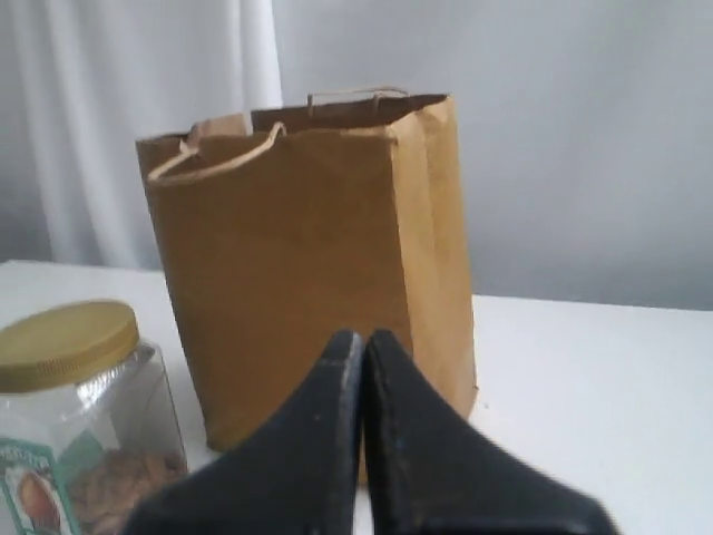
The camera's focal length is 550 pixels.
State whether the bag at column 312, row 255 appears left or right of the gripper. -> Going by the photo, left.
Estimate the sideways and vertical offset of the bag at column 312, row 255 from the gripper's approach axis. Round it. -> Shift 3 cm left and 6 cm down.
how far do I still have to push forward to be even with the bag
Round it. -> 23 cm ahead.
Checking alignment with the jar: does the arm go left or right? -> Easy: left.
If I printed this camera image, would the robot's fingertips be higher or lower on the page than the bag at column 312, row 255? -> In the camera image, the robot's fingertips appear lower than the bag at column 312, row 255.
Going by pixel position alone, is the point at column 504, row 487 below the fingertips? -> Yes.
